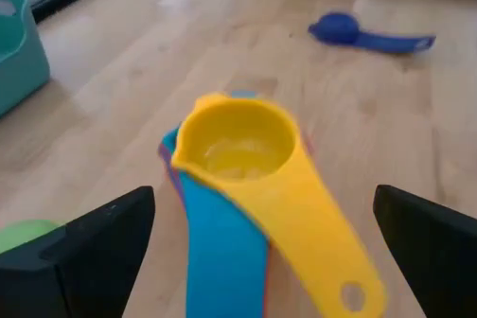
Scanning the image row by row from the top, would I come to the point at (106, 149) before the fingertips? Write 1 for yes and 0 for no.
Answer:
1.
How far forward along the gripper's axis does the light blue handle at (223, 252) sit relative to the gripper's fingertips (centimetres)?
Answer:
1.1 centimetres from the fingertips.
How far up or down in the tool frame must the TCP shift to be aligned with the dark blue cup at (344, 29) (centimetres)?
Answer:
For the arm to point straight at the dark blue cup at (344, 29), its up/down shift in the tool frame is 6.6 centimetres up.
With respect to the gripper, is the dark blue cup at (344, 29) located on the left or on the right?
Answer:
Going by the photo, right.
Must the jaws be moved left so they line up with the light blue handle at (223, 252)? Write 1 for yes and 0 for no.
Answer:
1
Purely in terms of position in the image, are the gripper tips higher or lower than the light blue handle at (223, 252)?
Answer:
The gripper tips are higher in the image.
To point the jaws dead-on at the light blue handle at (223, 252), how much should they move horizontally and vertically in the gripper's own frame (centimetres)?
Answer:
The gripper should go 1.5 centimetres left and 2.9 centimetres down.
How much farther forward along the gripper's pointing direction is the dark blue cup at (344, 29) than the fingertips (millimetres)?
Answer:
About 264 millimetres, forward only.
